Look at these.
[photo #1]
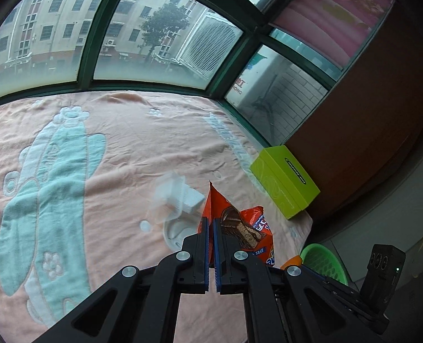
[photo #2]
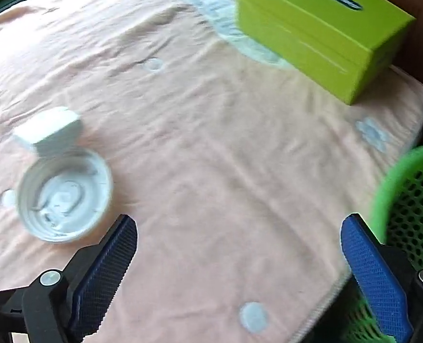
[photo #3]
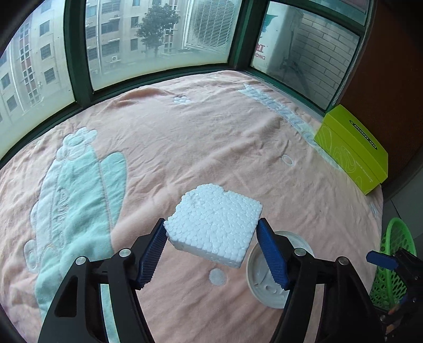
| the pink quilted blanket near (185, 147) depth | 260 millimeters |
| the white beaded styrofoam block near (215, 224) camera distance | 111 millimeters |
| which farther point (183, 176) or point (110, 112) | Point (110, 112) |
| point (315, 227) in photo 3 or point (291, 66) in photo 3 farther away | Point (291, 66) in photo 3 |
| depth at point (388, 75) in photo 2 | 354 millimeters |
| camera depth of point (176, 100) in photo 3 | 351 millimeters |
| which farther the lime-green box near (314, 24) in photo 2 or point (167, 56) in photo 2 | Point (167, 56) in photo 2 |
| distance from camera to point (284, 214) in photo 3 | 213 millimeters |
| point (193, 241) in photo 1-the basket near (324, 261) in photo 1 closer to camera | Point (193, 241) in photo 1 |
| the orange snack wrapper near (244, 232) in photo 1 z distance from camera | 133 millimeters |
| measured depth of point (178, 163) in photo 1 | 396 millimeters |
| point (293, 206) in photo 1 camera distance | 443 millimeters |
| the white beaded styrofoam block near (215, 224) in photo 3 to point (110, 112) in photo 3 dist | 349 millimeters |
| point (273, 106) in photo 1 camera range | 1220 millimeters |
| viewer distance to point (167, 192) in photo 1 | 265 millimeters |
